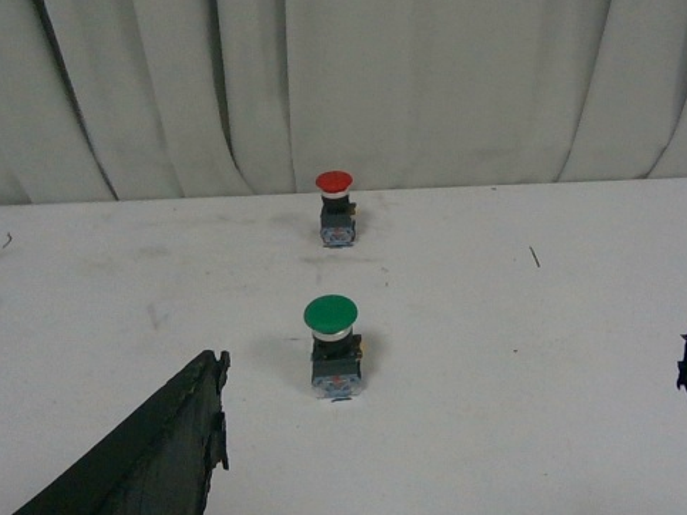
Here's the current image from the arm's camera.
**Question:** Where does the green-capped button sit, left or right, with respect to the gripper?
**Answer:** left

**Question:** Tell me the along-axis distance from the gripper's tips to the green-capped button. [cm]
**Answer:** 24.0 cm

